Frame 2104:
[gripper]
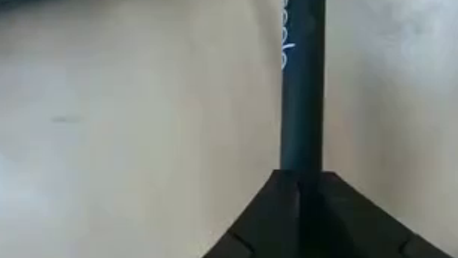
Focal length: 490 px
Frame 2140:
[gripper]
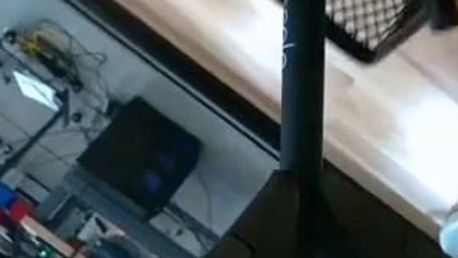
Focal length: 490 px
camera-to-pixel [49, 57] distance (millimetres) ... 2637
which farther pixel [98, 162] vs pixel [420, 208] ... pixel [98, 162]
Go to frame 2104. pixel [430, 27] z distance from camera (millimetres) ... 120
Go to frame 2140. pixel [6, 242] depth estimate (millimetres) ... 2741
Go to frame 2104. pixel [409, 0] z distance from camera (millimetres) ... 121
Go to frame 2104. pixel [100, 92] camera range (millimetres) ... 143
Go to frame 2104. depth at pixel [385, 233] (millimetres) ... 74
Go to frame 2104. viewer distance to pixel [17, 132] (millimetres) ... 150
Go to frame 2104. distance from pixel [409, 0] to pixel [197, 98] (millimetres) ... 62
